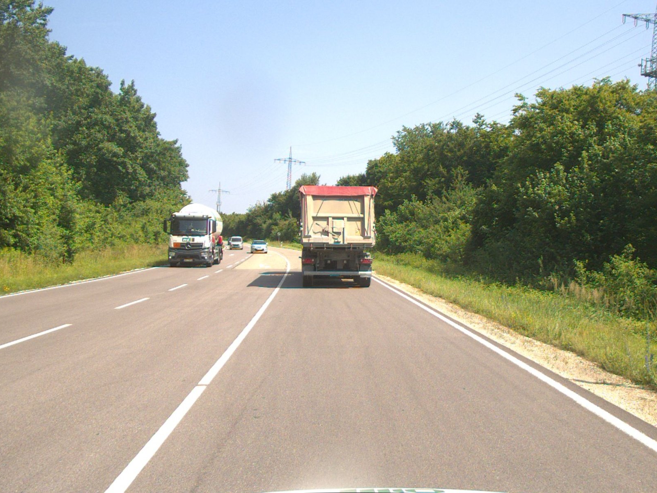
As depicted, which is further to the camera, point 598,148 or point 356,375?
point 598,148

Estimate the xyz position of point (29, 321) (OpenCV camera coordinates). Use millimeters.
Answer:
(-5738, 1371, 12998)

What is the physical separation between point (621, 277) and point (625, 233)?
273 inches

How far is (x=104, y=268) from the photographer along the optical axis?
33469 millimetres

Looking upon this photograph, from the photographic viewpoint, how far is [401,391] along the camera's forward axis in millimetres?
6974

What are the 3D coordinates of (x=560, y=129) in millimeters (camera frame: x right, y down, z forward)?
(9780, -4695, 27507)

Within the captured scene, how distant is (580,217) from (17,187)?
2470 centimetres

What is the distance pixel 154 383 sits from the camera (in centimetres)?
727

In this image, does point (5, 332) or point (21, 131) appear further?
point (21, 131)

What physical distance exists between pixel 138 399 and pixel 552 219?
21539 millimetres

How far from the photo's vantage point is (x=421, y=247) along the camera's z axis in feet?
144

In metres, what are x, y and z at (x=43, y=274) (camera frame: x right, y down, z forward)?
(-12.26, 1.15, 29.13)

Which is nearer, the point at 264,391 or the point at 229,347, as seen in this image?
the point at 264,391

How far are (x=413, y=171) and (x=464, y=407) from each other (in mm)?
62031

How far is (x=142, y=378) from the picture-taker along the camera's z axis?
7.52m

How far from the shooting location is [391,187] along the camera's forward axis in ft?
240

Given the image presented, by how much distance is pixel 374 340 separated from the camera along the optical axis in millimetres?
10453

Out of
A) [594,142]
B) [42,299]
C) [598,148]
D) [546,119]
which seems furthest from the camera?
[546,119]

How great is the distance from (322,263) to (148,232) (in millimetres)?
42011

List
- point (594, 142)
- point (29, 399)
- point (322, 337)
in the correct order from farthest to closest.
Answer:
point (594, 142)
point (322, 337)
point (29, 399)

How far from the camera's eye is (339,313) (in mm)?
14638

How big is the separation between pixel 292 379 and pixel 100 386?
2.04 metres

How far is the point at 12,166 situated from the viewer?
3085 cm
